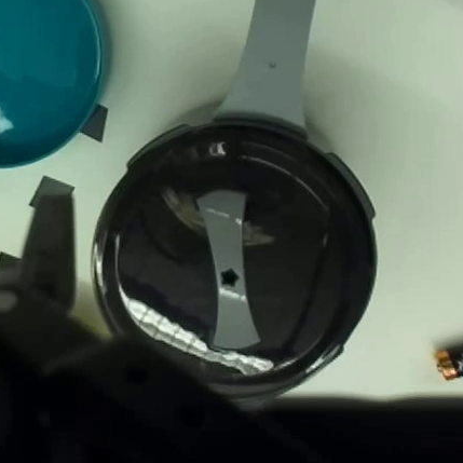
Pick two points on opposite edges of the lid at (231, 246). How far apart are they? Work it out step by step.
Actual size ≈ 10.9 cm
Edges: (122, 180), (356, 322)
Apparent size = √((356 − 122)² + (322 − 180)²) = 274 px
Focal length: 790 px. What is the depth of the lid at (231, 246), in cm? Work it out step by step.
Depth = focal length × actual size / apparent size = 790 × 10.9 / 274 = 31.4 cm
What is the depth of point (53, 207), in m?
0.149
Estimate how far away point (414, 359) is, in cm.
40.2
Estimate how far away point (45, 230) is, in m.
0.139
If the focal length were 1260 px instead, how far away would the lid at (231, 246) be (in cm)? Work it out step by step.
Depth = focal length × actual size / apparent size = 1260 × 10.9 / 274 = 50.1 cm
